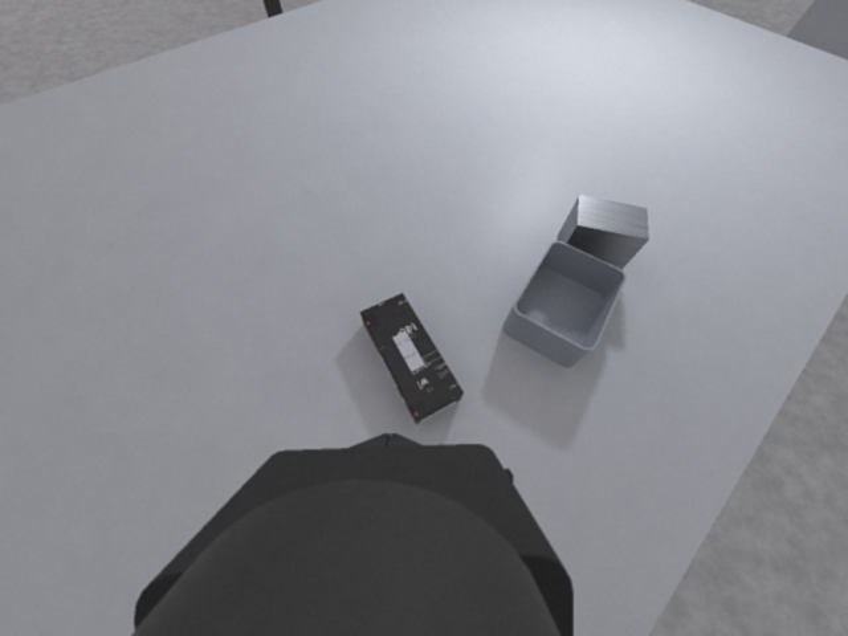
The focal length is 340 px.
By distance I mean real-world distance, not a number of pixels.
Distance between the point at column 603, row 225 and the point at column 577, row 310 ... 9.9 cm
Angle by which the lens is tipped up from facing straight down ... 28°
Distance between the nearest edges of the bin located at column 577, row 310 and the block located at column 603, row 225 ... 1.2 cm
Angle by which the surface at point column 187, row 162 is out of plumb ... 90°
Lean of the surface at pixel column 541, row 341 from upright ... 0°
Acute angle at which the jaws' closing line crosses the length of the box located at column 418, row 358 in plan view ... 63°
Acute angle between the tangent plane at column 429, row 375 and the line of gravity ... 90°
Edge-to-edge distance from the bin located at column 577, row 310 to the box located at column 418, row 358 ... 8.5 cm
